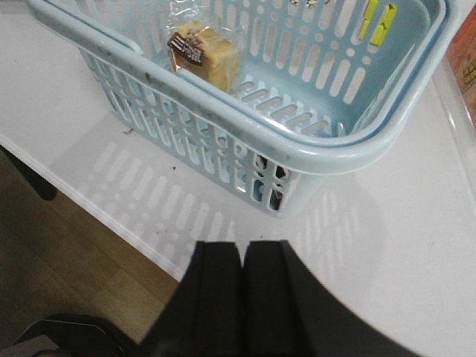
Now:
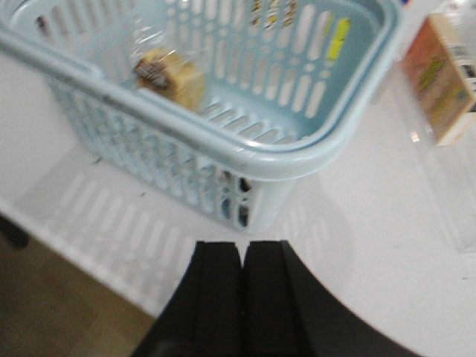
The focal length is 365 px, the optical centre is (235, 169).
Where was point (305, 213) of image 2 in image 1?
[335, 202]
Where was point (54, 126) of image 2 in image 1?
[89, 92]
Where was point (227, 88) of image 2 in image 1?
[261, 66]
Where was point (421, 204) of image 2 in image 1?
[457, 203]
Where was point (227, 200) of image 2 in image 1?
[259, 183]
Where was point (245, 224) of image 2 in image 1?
[276, 208]
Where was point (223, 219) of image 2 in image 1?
[255, 201]
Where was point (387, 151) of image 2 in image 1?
[426, 144]
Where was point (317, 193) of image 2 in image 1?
[349, 182]
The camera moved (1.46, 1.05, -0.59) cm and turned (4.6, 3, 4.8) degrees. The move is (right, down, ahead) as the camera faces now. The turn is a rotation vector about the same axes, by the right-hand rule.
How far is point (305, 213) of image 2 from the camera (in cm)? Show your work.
In image 1: (335, 202)
Lens distortion: small
Without the rotation = (335, 202) rotated by (-4.6, -3, -4.8) degrees = (319, 223)
Disparity in x = 319 - 305 = 14 px
Pixels from centre = 319 - 235 = 84 px
Depth = (focal length * move right - pixels from centre * move ahead) / disparity = (365 * 1.46 - 84 * (-0.59)) / 14 = (532.9 - (-49.56)) / 14 = 582.46 / 14 = 41.6 cm
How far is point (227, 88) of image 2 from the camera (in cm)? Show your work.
In image 1: (261, 66)
Lens distortion: small
Without the rotation = (261, 66) rotated by (-4.6, -3, -4.8) degrees = (234, 96)
Disparity in y = 96 - 88 = 8 px, too small to triangulate
Depth by eye ~ 49.1 cm
